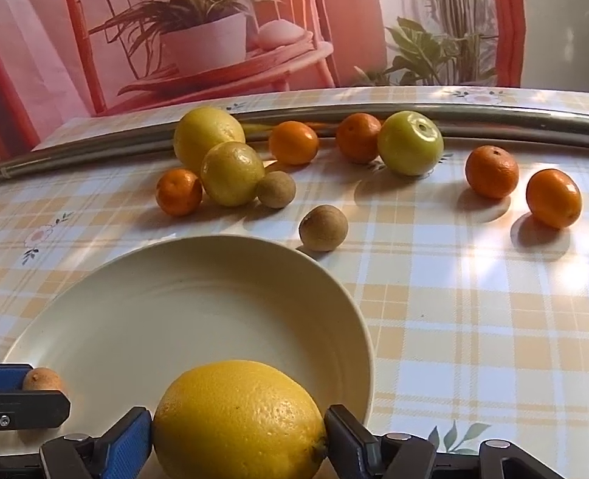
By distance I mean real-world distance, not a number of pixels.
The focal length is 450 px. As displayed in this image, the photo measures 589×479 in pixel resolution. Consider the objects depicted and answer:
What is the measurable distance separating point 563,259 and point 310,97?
329 mm

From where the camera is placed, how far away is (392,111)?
1.166ft

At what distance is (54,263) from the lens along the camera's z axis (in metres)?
0.32

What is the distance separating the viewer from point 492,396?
0.18 metres

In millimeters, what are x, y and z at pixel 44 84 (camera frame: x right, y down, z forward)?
(-387, -265, 623)

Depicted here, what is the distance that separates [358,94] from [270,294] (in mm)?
312

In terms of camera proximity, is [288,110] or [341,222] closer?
[341,222]

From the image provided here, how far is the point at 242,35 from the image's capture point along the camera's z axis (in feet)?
2.30

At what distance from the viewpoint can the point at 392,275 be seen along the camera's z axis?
251 mm

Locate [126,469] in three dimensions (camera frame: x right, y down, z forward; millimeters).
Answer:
(-40, 55, 93)

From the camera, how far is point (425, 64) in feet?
2.81

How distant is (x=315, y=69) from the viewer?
0.79 meters

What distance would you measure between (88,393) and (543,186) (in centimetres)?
28.8

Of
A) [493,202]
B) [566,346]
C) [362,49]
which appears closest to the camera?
[566,346]

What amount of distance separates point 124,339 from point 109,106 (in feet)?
1.89

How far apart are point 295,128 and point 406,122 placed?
8.9 centimetres

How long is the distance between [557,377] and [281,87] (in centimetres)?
69.2

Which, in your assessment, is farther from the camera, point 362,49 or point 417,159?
point 362,49

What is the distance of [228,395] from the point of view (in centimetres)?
11.5

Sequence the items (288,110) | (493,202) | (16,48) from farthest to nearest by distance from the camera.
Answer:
(16,48)
(288,110)
(493,202)

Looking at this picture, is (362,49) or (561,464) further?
(362,49)

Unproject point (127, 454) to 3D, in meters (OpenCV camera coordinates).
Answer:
(-0.040, 0.051, 0.095)

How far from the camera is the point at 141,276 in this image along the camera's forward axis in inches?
10.24
